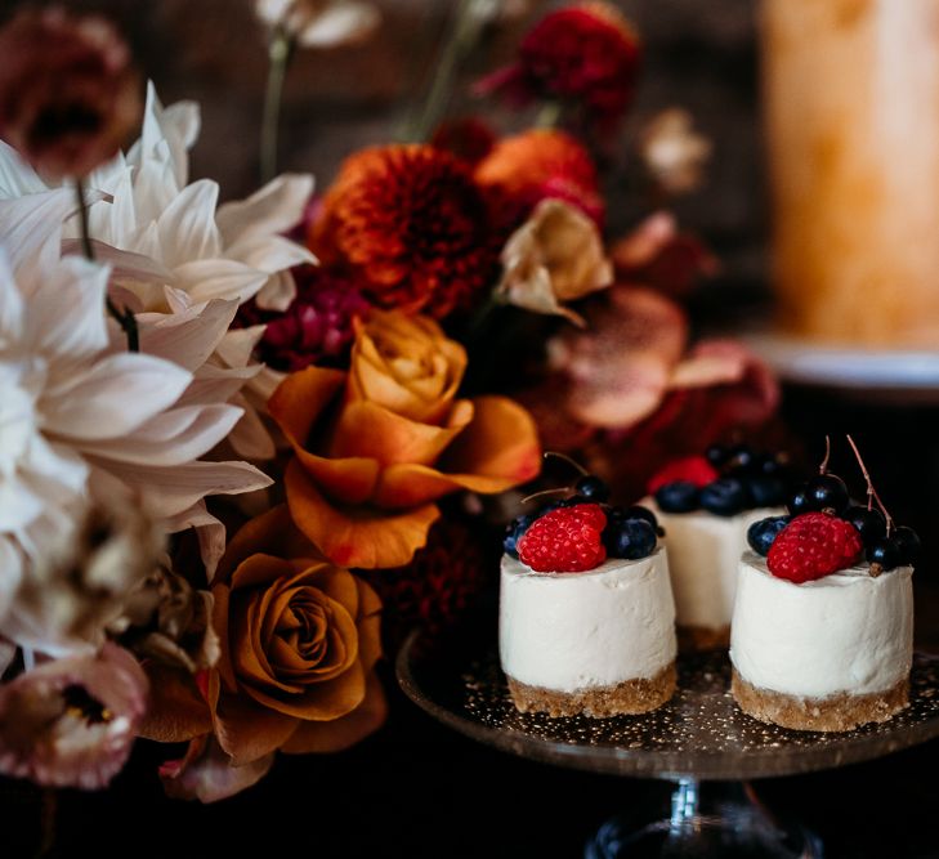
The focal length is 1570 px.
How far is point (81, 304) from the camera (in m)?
0.408
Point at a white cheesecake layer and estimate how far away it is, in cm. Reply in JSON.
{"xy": [822, 630], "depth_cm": 44.8}
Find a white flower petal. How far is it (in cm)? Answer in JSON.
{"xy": [186, 483], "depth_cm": 43.9}
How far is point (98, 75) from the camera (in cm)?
37.7
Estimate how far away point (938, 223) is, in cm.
60.5
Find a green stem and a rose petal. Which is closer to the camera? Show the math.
Green stem: at (89, 255), depth ≈ 40.6 cm
Rose petal: at (356, 527), depth ≈ 49.1 cm
Comparison: 40.6 < 49.1
Closer to the camera: green stem
